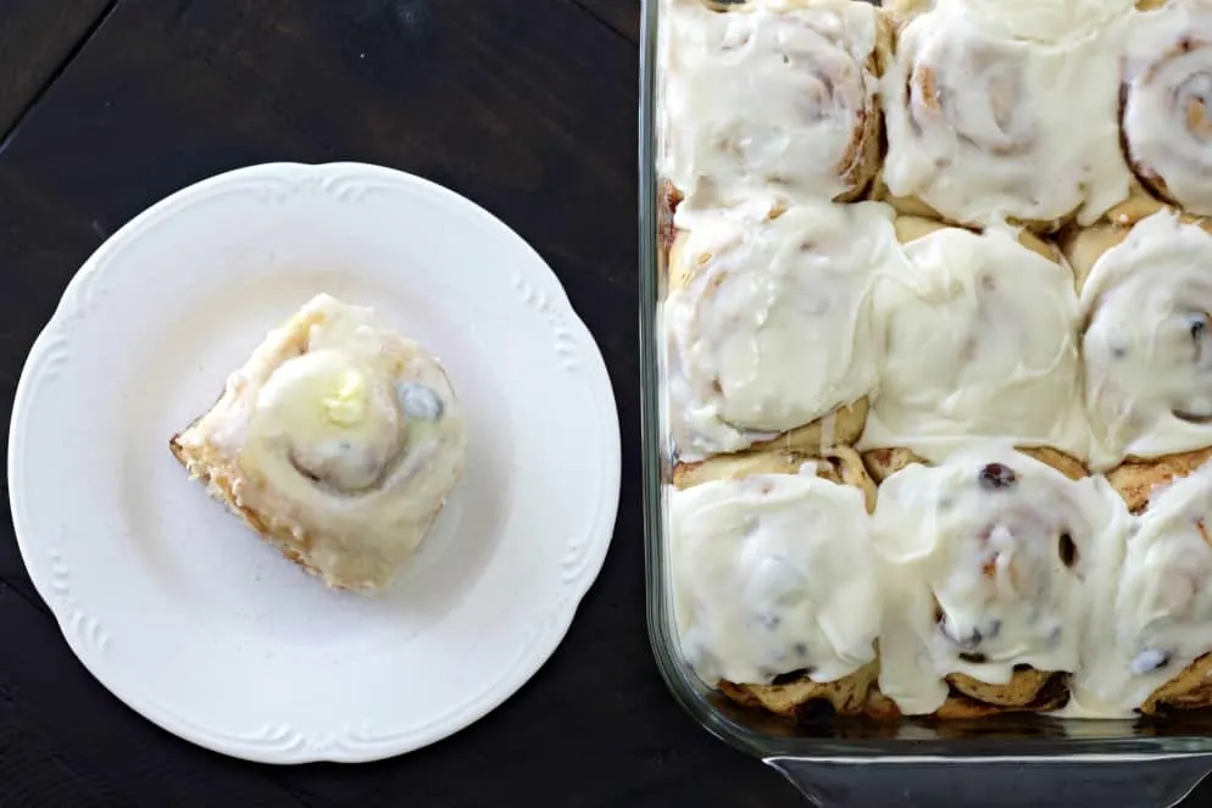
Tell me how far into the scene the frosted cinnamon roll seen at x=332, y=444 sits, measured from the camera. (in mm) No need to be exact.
Approximately 657mm
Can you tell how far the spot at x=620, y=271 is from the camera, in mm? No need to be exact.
Approximately 720mm
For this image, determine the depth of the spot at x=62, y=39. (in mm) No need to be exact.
Approximately 717mm
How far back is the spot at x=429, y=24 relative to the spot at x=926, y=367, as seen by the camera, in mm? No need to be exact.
Approximately 123mm
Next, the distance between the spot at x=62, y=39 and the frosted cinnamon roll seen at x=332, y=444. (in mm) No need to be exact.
Approximately 200mm
